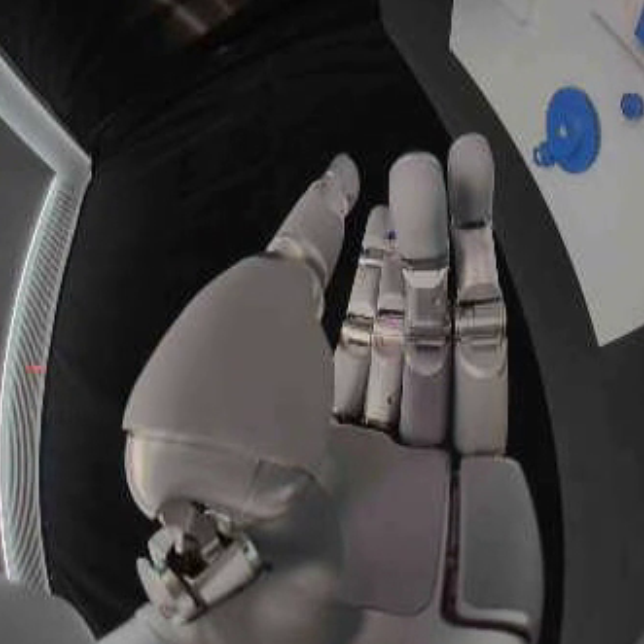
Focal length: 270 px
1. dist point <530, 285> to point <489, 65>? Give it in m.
I'd say 0.235 metres.
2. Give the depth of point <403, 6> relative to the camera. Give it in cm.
That's 37.0 centimetres.
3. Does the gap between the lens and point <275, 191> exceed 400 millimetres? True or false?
True
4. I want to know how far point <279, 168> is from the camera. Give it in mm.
Point <279, 168> sits about 827 millimetres away.
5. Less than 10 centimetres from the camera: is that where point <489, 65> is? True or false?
False
